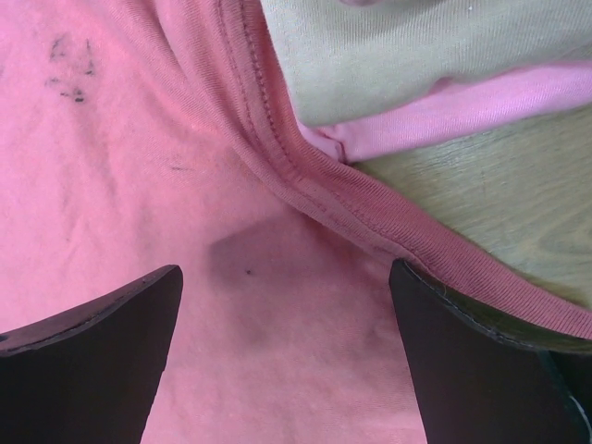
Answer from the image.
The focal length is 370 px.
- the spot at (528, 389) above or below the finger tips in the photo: Below
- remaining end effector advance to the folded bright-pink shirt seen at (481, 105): 1.9 cm
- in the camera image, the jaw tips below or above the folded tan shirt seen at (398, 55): Below
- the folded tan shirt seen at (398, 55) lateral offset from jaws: Right by 3.2 cm
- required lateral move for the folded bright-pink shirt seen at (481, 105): Right
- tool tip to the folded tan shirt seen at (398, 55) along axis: 1.4 cm
